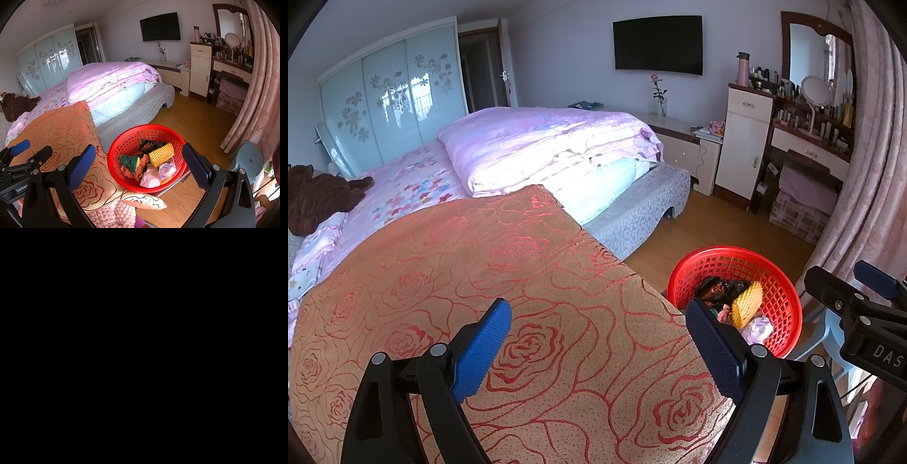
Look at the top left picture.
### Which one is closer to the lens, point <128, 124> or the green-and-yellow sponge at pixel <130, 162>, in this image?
The green-and-yellow sponge at pixel <130, 162>.

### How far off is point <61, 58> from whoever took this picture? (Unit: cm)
241.9 centimeters from the camera.

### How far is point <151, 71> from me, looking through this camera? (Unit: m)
Roughly 1.031 meters.

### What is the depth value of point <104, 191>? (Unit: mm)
The camera is 147 millimeters from point <104, 191>.

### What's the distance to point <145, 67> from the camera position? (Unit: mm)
Its depth is about 966 millimeters.

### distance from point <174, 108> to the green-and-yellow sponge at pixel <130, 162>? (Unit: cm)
Roughly 109.9 centimeters.

